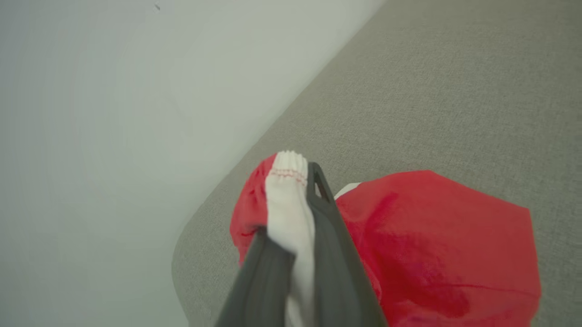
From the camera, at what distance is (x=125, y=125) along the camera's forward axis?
32.0cm

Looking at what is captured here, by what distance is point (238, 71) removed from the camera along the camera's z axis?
39.6 centimetres

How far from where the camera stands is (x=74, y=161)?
0.297m

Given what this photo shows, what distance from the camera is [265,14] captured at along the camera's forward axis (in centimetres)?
38.2

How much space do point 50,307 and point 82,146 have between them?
296 mm

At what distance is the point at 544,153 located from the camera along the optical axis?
17.4 cm

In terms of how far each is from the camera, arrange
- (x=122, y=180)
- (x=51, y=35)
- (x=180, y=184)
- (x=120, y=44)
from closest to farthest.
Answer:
(x=51, y=35) → (x=120, y=44) → (x=122, y=180) → (x=180, y=184)

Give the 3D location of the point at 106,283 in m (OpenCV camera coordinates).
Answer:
(-0.339, 0.229, 0.401)

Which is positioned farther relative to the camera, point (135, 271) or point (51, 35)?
point (135, 271)

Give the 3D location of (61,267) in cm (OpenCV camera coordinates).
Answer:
(-36.2, 17.2, 33.9)

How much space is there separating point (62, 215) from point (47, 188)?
0.049 m

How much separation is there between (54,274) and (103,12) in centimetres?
39.4

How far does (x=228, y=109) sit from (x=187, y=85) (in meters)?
0.081

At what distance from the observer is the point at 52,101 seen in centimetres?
25.9

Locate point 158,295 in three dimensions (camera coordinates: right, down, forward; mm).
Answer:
(-290, 298, 483)

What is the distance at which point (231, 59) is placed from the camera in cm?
37.7

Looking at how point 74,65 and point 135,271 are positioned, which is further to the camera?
point 135,271

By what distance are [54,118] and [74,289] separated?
11.85 inches

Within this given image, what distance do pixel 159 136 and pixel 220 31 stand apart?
0.624 feet

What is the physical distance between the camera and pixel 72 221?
1.064 feet

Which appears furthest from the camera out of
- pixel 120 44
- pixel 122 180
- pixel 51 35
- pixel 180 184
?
pixel 180 184

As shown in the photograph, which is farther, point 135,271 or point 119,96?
point 135,271

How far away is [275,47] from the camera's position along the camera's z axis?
1.373ft
